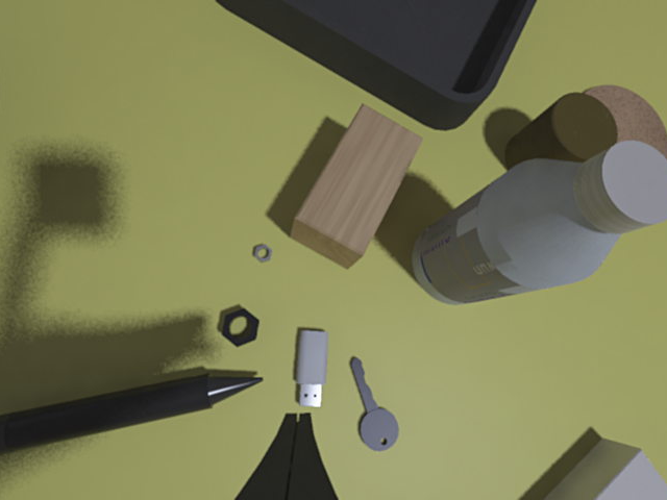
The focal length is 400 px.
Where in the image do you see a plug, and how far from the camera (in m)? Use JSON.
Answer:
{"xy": [312, 366], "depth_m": 0.231}

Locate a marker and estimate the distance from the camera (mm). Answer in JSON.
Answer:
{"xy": [104, 413], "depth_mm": 200}

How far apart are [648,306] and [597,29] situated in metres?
0.236

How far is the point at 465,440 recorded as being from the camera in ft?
0.800

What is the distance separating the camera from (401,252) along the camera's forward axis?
0.264 metres

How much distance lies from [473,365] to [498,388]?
0.022 metres

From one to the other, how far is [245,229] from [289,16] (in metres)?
0.141

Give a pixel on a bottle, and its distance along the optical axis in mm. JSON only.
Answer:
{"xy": [544, 224], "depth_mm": 154}

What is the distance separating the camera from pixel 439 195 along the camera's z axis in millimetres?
279

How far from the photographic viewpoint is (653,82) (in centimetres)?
33.6

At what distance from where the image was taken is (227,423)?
0.737 feet

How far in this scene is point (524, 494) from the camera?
0.242 m

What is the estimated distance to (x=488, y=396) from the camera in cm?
25.2

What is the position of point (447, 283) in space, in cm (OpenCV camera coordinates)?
(6.5, 1.9, 22.8)

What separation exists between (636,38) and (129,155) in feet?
1.379

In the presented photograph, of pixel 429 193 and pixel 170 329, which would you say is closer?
pixel 170 329

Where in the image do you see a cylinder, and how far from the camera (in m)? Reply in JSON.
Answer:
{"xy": [565, 132], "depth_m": 0.244}

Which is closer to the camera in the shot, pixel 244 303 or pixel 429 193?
pixel 244 303

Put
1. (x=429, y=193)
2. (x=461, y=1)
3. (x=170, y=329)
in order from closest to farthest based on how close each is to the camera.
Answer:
(x=170, y=329) < (x=429, y=193) < (x=461, y=1)

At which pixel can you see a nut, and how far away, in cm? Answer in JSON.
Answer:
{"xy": [229, 321], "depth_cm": 22.7}

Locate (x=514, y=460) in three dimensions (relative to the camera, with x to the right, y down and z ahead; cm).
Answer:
(11.2, 13.1, 24.6)

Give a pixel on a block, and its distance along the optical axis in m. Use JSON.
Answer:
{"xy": [355, 188], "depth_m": 0.221}

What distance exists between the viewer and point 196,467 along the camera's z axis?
0.713 feet
